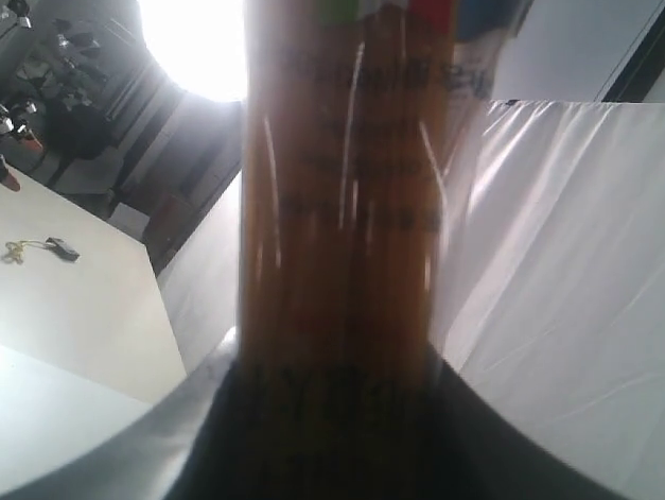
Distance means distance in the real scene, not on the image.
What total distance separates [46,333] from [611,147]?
1099 mm

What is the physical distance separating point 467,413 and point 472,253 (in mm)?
884

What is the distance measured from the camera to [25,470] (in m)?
0.699

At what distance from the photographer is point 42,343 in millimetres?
1024

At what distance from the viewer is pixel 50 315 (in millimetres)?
1149

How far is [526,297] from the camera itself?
808mm

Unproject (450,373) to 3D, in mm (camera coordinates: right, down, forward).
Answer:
(22, 23, 99)

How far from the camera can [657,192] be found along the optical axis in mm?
742

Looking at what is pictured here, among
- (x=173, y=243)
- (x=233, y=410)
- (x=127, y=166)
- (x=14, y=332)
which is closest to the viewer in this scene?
(x=233, y=410)

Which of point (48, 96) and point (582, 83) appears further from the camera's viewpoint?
point (48, 96)

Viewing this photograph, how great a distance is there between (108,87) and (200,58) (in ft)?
3.724

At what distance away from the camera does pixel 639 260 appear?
71.2cm

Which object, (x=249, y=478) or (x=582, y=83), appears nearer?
(x=249, y=478)

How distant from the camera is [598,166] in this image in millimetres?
835

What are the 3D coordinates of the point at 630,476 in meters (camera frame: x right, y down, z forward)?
(0.324, 0.245, 0.585)

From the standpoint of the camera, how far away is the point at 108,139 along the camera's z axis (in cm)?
312.7

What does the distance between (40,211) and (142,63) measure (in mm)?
1740

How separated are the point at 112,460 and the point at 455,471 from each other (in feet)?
0.148

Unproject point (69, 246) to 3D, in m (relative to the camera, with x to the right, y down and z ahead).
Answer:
(-0.808, -0.011, 1.616)

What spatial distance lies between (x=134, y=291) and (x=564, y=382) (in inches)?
52.16

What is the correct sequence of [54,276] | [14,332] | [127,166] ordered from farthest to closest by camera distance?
[127,166], [54,276], [14,332]

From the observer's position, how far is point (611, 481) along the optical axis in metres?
0.597

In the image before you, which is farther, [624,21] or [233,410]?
[624,21]
